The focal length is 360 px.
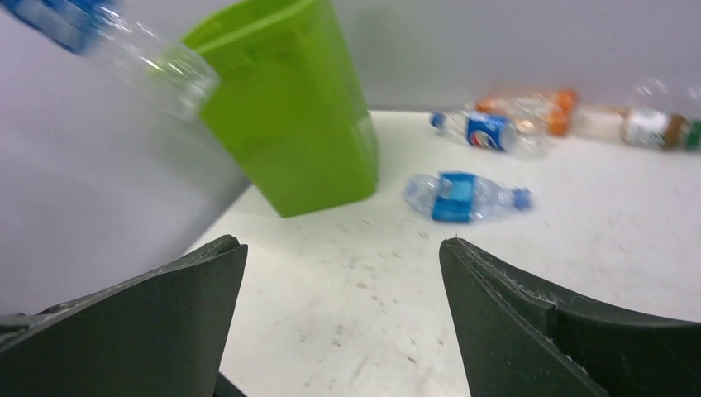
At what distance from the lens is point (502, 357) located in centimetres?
9.2

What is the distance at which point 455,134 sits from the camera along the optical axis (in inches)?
29.79

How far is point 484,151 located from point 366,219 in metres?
0.267

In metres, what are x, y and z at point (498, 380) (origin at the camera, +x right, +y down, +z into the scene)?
(0.040, 0.048, 0.094)

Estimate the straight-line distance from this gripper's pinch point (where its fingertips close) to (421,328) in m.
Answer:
0.396

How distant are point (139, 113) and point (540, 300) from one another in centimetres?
84.4

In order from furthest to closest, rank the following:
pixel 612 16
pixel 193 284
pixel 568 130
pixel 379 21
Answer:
pixel 379 21, pixel 568 130, pixel 612 16, pixel 193 284

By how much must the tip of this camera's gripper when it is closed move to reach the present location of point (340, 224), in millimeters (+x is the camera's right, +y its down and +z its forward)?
(-12, 34, 559)

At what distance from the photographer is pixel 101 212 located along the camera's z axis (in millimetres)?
722

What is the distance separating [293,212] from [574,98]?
583 mm

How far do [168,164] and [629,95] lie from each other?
0.914 meters

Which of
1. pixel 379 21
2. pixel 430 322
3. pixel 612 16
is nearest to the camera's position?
pixel 430 322

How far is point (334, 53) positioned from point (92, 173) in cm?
52.7

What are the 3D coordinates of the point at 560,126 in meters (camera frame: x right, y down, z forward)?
(0.380, -0.129, 0.638)

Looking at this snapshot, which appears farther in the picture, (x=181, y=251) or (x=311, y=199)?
(x=181, y=251)

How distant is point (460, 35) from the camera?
0.698 meters

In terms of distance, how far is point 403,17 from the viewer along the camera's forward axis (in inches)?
28.99

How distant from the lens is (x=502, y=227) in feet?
1.844

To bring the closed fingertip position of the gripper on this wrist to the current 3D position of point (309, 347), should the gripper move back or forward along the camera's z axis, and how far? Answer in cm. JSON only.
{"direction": "forward", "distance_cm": 38.9}

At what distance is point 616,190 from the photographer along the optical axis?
53.3 centimetres

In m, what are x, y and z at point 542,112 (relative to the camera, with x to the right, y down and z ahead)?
(0.362, -0.158, 0.661)

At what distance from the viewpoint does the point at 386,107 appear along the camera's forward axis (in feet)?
3.134

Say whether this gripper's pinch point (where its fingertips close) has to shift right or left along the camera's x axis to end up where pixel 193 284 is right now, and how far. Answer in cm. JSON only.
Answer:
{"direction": "left", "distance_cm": 4.1}

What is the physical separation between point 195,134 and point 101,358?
2.833 feet

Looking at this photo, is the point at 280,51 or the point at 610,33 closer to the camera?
the point at 280,51

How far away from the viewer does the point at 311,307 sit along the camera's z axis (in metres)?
0.590

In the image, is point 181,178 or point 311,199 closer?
point 311,199
